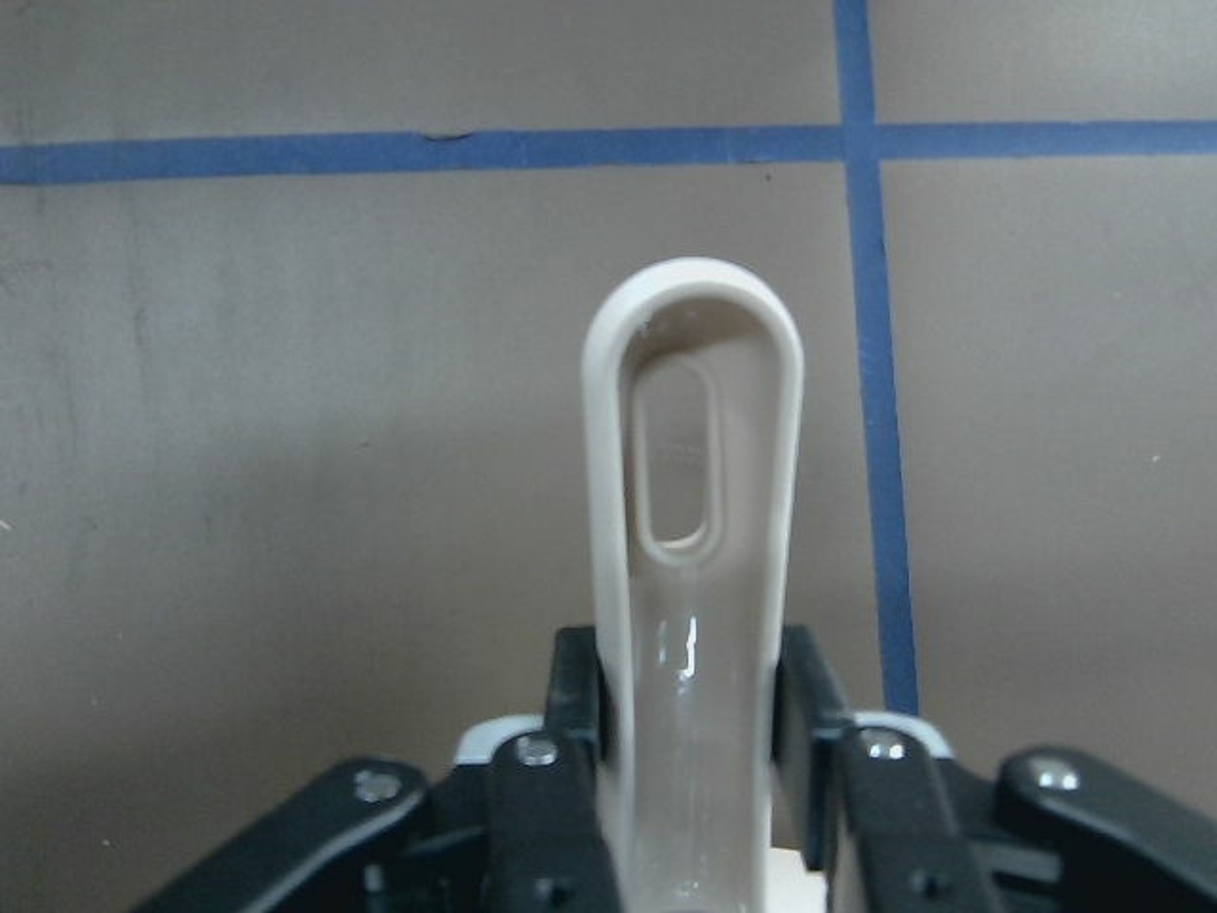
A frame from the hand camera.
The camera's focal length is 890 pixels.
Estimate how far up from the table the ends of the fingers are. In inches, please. around 2.9 inches
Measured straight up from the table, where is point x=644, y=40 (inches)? around 0.0 inches
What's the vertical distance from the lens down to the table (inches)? around 9.1 inches
